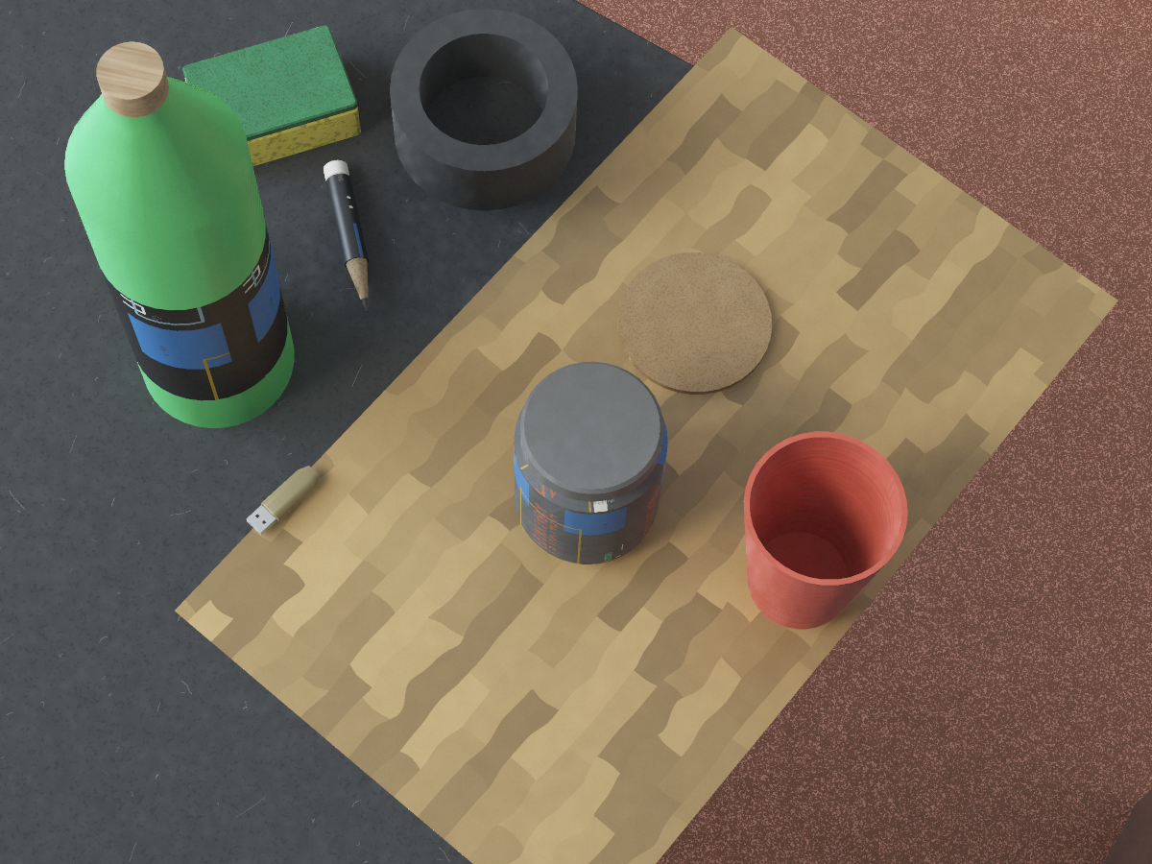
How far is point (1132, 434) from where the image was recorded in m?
2.125

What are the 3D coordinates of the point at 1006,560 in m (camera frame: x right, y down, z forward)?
(0.407, 0.121, 2.072)

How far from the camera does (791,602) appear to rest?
1156 millimetres

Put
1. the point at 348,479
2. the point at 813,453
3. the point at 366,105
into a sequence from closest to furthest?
the point at 813,453 → the point at 348,479 → the point at 366,105

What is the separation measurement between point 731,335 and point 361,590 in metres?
0.262

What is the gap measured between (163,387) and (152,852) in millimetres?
253

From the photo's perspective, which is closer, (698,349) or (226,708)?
(226,708)

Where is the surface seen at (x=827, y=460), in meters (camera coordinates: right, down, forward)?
(0.132, 0.015, 1.157)

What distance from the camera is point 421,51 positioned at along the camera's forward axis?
1297mm

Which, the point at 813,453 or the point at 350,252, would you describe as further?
the point at 350,252

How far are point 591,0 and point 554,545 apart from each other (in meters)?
1.212

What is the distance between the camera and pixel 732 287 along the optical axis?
1290 millimetres

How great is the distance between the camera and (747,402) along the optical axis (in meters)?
1.266

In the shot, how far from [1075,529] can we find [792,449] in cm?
101.5

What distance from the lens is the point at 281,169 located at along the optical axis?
131.9cm

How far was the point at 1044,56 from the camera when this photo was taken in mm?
2288

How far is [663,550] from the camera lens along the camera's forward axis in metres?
1.230
